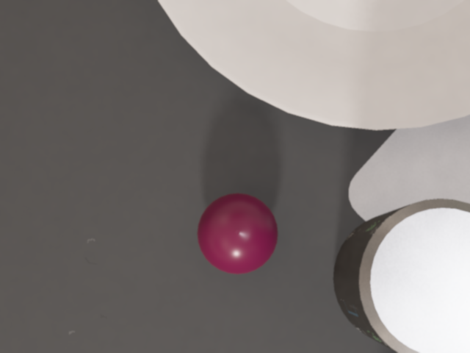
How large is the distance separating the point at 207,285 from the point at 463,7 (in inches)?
7.66

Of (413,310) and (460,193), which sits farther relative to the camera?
(460,193)

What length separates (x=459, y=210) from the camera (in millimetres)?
405

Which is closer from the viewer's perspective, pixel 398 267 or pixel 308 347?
pixel 398 267

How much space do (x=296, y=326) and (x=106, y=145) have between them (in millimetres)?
135

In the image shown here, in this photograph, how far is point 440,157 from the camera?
0.530 metres

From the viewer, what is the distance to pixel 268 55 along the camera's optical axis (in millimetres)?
519

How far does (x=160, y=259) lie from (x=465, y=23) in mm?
198

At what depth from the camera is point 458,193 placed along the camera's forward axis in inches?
20.80

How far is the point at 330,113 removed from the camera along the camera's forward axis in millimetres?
509

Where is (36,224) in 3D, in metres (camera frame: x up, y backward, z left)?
(-0.025, -0.528, 0.102)

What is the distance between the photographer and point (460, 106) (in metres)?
0.509

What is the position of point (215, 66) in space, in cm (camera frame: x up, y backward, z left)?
(5.4, -51.0, 1.0)

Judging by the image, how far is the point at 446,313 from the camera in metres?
0.402

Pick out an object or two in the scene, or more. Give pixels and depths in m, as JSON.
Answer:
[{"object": "ball", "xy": [237, 233], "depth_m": 0.487}]

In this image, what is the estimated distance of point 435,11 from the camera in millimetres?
532

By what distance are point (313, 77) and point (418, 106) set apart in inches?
2.15
